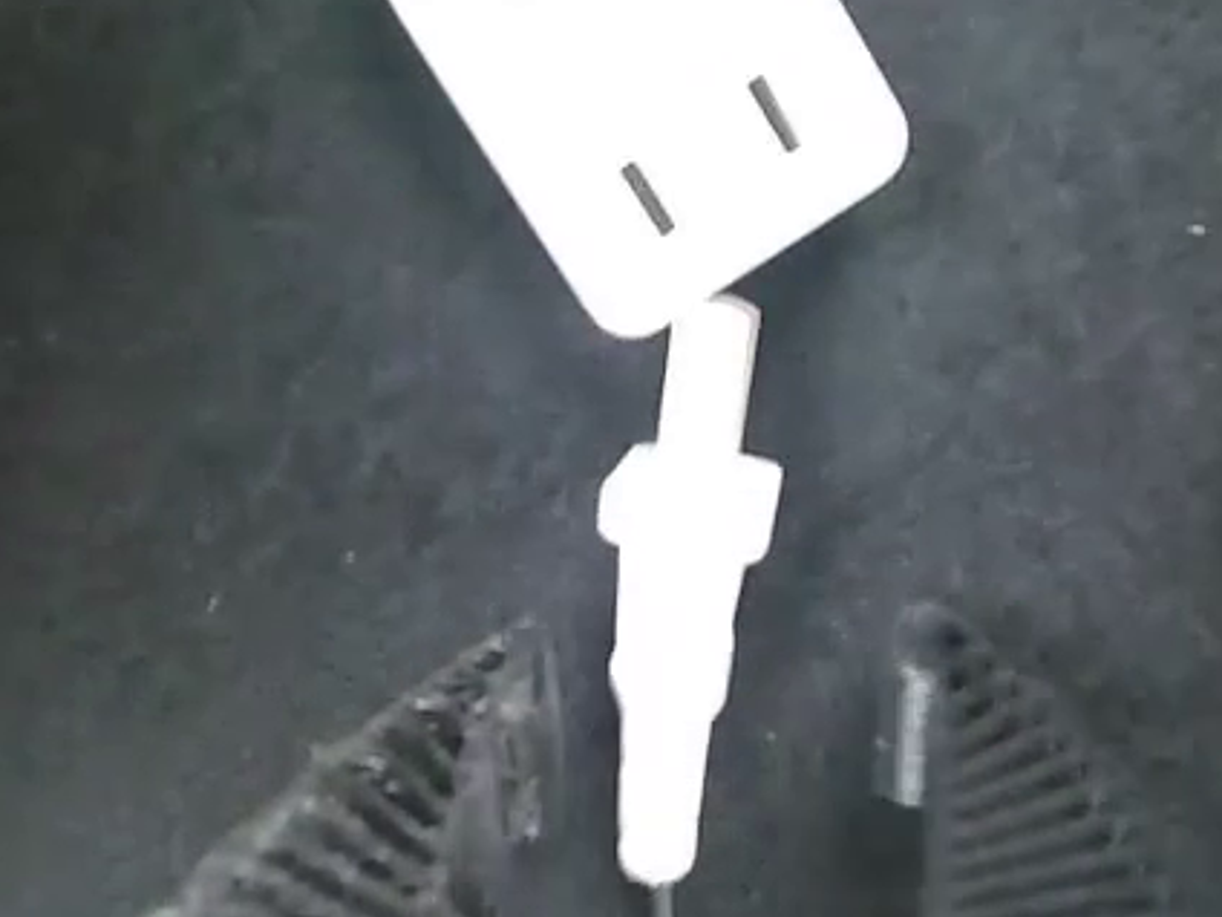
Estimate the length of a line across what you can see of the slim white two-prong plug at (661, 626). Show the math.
Real size ≈ 5.5 cm
Endpoints: (616, 836), (732, 298)
Size in pixels = √((732 − 616)² + (836 − 298)²) = 550 px
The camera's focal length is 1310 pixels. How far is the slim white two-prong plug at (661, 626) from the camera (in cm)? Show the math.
Distance from the camera = focal length × real size / size in pixels = 1310 × 5.5 / 550 = 13.1 cm
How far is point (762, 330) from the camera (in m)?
0.126
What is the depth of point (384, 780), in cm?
10.2
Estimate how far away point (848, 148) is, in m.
0.111
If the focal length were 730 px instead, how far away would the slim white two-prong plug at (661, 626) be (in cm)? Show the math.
Distance from the camera = focal length × real size / size in pixels = 730 × 5.5 / 550 = 7.3 cm
